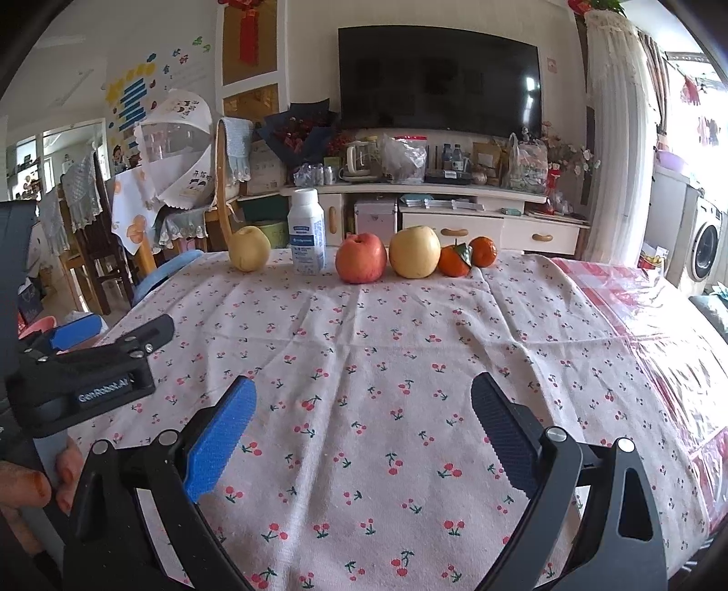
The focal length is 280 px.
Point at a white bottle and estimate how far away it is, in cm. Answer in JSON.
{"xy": [307, 214], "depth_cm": 39.7}
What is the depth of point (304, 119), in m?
1.300
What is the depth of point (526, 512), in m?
0.042
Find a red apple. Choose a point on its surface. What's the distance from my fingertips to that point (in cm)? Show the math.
Where the fingertips would meet: pixel (368, 378), depth ≈ 12.9 cm
Red apple: pixel (360, 255), depth ≈ 38.4 cm
Ahead = object depth - fingertip depth = 38.4 - 12.9 = 25.5 cm
Right of the fingertips ≈ -0.9 cm
Down from the fingertips ≈ -10.0 cm
Straight-line distance = √(ahead² + right² + down²) = √(25.5² + (-0.9)² + (-10.0)²) = 27.4 cm
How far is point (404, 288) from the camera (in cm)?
39.6
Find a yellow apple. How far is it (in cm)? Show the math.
Pixel: (413, 247)
Edge pixels: (414, 226), (414, 278)
Apparent size = 278 - 226 = 52 px
Physical size ≈ 7.6 cm
Distance from the camera = focal length × physical size / apparent size = 280 × 7.6 / 52 = 40.9 cm
